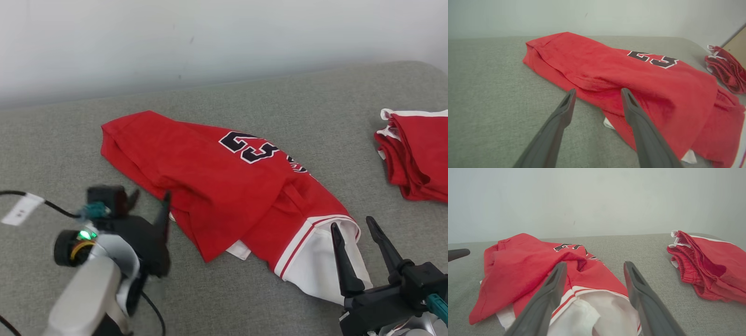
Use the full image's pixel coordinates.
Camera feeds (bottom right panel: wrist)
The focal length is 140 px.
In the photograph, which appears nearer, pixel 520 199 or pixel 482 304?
pixel 482 304

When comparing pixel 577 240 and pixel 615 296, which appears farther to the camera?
pixel 577 240

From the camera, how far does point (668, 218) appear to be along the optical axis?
1.807 ft

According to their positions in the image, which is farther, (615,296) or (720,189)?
(720,189)

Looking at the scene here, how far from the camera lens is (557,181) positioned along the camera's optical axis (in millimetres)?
526

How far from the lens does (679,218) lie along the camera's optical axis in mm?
547

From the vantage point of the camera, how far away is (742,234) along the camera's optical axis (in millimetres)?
549

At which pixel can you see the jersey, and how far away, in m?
[530, 268], 0.201 m

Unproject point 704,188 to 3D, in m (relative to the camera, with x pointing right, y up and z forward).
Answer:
(0.375, 0.222, 0.497)

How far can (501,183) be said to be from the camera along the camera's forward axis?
0.54m

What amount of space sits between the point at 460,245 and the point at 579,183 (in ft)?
1.45

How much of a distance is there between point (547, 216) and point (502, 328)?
473mm

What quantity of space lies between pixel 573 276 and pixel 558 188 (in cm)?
45.3

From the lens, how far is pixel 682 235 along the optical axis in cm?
26.3

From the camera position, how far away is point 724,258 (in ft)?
0.73

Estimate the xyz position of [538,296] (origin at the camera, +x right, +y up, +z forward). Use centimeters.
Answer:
(-3.2, -2.4, 7.9)

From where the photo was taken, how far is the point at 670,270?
0.26 meters

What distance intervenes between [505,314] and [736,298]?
321 millimetres
